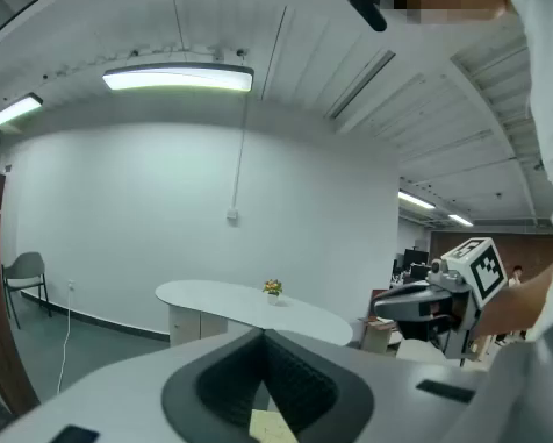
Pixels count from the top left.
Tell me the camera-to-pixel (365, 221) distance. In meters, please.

Around 1.77 m.

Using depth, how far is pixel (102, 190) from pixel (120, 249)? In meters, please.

Around 0.61 m.

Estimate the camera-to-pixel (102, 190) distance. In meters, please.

Around 1.21 m.

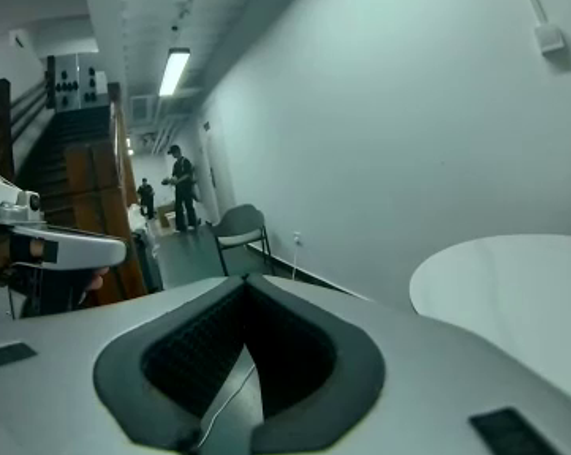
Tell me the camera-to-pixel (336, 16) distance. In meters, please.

Around 1.05 m.

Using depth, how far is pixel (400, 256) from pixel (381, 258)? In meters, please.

Around 0.13 m.

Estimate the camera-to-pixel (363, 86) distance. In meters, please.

Around 1.14 m.

